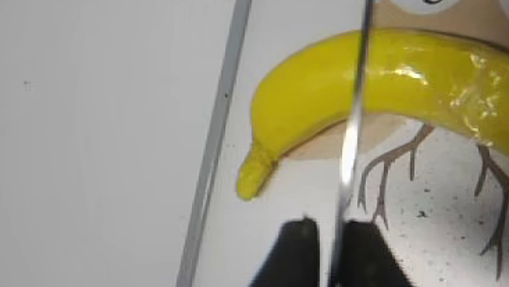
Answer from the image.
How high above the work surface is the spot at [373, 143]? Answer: 0.0 in
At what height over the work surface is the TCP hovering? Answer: 6.6 in
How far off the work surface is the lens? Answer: 11.2 in
